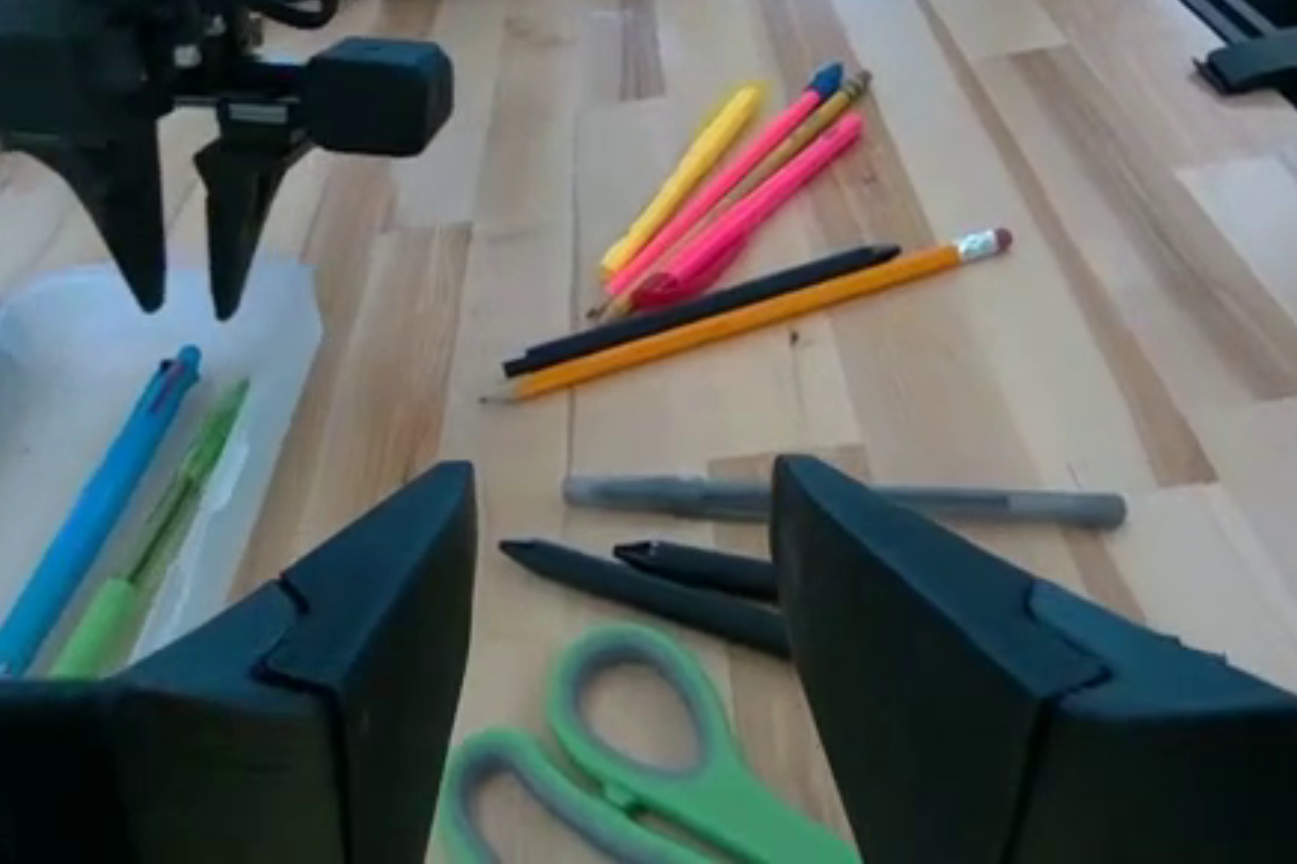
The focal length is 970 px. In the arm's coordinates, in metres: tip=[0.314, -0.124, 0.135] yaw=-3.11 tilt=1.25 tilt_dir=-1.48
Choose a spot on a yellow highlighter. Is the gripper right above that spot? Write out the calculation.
Yellow highlighter: pixel (722, 132)
Going straight down, the gripper lands: below the image
Error right in the image ≈ 0.047 m
Error up in the image ≈ 0.304 m
Image right, in the arm's axes = (cos(yaw), sin(yaw)) = (cos(-3.11), sin(-3.11)) = (-1.000, -0.032)
Image up, in the arm's axes = (-sin(yaw), cos(yaw)) = (0.032, -1.000)
Move = error right × image right + error up × image up = 0.047 × (-1.000, -0.032) + 0.304 × (0.032, -1.000) = (-0.037, -0.306) m
New position = tip + move = (0.314, -0.124) + (-0.037, -0.306) = (0.277, -0.430) m
Distance to move = √((-0.037)² + (-0.306)²) = 0.308 m
Lined up (within 0.02 m)? 0.308 ≥ 0.02, so no
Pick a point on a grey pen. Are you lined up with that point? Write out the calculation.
Grey pen: pixel (663, 494)
Going straight down, the gripper lands: below the image
Error right in the image ≈ 0.002 m
Error up in the image ≈ 0.120 m
Image right, in the arm's axes = (cos(yaw), sin(yaw)) = (cos(-3.11), sin(-3.11)) = (-1.000, -0.032)
Image up, in the arm's axes = (-sin(yaw), cos(yaw)) = (0.032, -1.000)
Move = error right × image right + error up × image up = 0.002 × (-1.000, -0.032) + 0.120 × (0.032, -1.000) = (0.002, -0.120) m
New position = tip + move = (0.314, -0.124) + (0.002, -0.120) = (0.316, -0.244) m
Distance to move = √(0.002² + (-0.120)²) = 0.120 m
Lined up (within 0.02 m)? 0.120 ≥ 0.02, so no
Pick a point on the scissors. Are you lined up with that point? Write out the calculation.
Scissors: pixel (707, 794)
Going straight down, the gripper lands: below the image
Error right in the image ≈ 0.004 m
Error up in the image ≈ 0.032 m
Image right, in the arm's axes = (cos(yaw), sin(yaw)) = (cos(-3.11), sin(-3.11)) = (-1.000, -0.032)
Image up, in the arm's axes = (-sin(yaw), cos(yaw)) = (0.032, -1.000)
Move = error right × image right + error up × image up = 0.004 × (-1.000, -0.032) + 0.032 × (0.032, -1.000) = (-0.003, -0.032) m
New position = tip + move = (0.314, -0.124) + (-0.003, -0.032) = (0.311, -0.156) m
Distance to move = √((-0.003)² + (-0.032)²) = 0.032 m
Lined up (within 0.02 m)? 0.032 ≥ 0.02, so no
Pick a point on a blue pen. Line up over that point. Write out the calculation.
Blue pen: pixel (75, 547)
Going straight down, the gripper lands: below the image
Error right in the image ≈ -0.183 m
Error up in the image ≈ 0.121 m
Image right, in the arm's axes = (cos(yaw), sin(yaw)) = (cos(-3.11), sin(-3.11)) = (-1.000, -0.032)
Image up, in the arm's axes = (-sin(yaw), cos(yaw)) = (0.032, -1.000)
Move = error right × image right + error up × image up = -0.183 × (-1.000, -0.032) + 0.121 × (0.032, -1.000) = (0.187, -0.115) m
New position = tip + move = (0.314, -0.124) + (0.187, -0.115) = (0.501, -0.239) m
Distance to move = √(0.187² + (-0.115)²) = 0.220 m
Lined up to begin with (within 0.02 m)? 0.220 ≥ 0.02, so no
